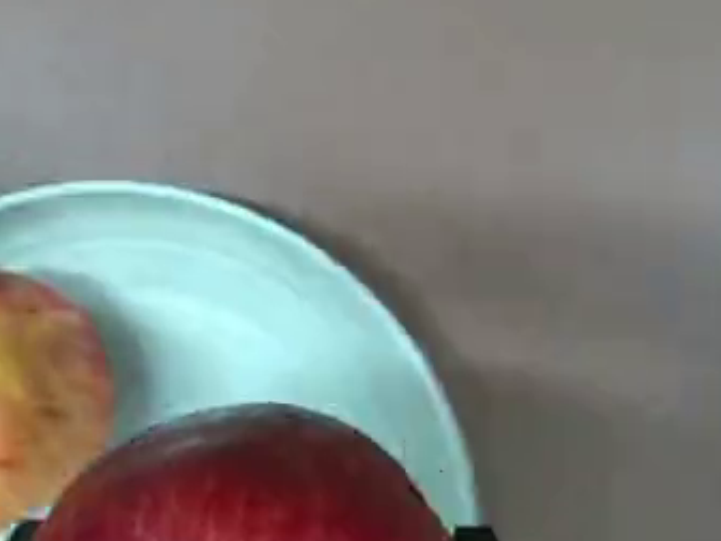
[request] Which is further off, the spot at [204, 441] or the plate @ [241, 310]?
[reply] plate @ [241, 310]
